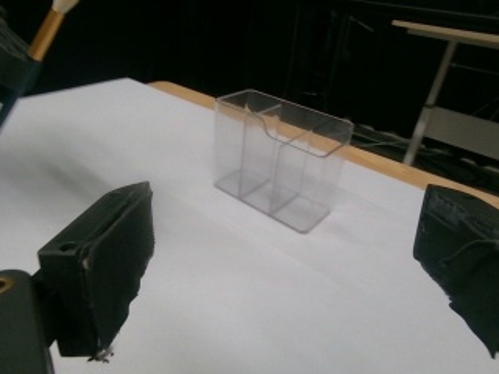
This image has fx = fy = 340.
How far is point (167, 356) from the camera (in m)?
0.217
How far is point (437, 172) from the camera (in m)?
1.777
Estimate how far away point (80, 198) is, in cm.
34.7
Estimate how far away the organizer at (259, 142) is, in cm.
34.5
